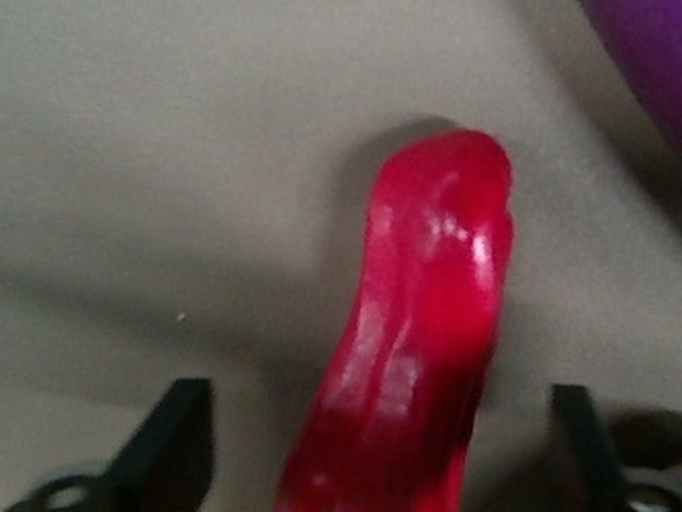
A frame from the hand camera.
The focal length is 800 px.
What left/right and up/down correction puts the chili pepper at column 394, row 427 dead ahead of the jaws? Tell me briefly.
Translate 0.004 m to the right and 0.016 m up.
